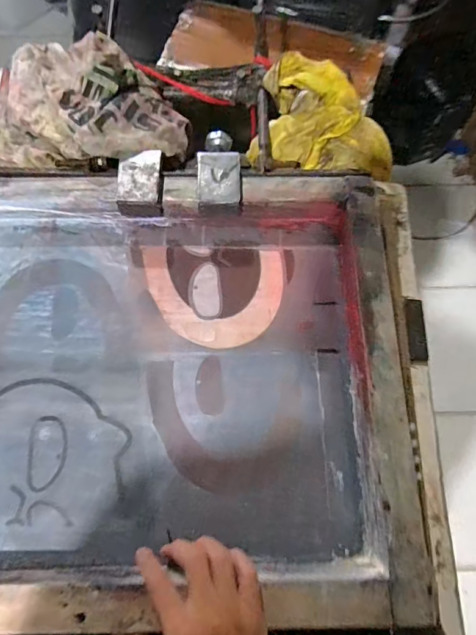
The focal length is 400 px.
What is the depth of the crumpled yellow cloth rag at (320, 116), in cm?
54.8
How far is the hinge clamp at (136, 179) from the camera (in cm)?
49.8
